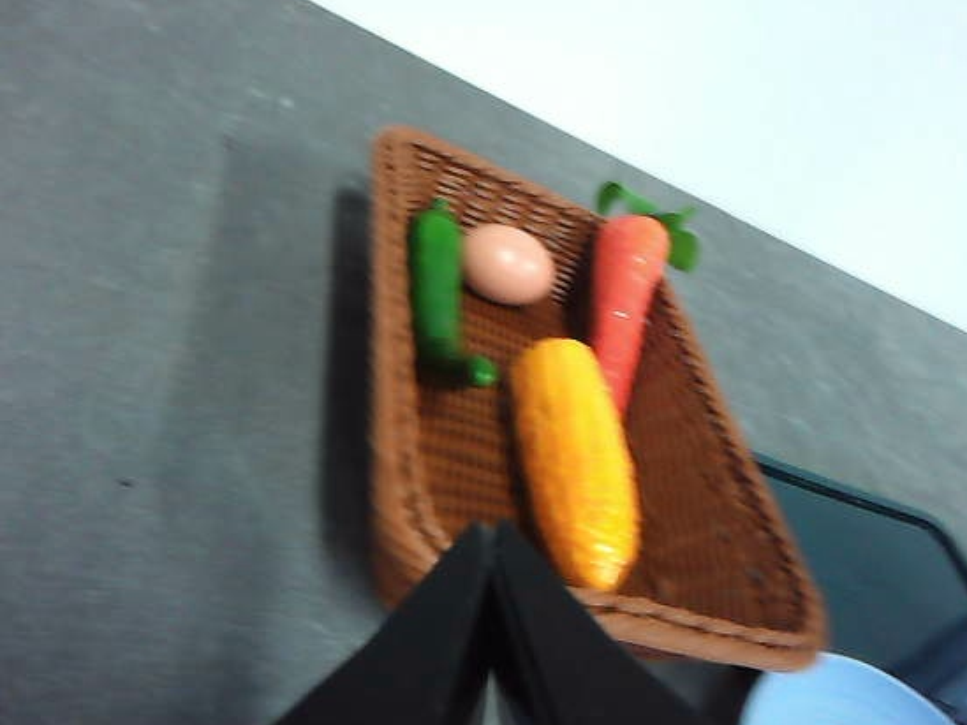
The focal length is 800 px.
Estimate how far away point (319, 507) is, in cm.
31.8
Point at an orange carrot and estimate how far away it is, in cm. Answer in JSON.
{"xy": [627, 298], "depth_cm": 45.2}
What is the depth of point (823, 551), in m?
0.49
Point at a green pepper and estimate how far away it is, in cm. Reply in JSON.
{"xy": [437, 289], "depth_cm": 39.7}
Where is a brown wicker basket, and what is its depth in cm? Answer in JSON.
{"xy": [427, 511], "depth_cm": 25.2}
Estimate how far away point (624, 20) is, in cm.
74.3
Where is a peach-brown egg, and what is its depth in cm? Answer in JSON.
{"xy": [508, 264], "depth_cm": 44.4}
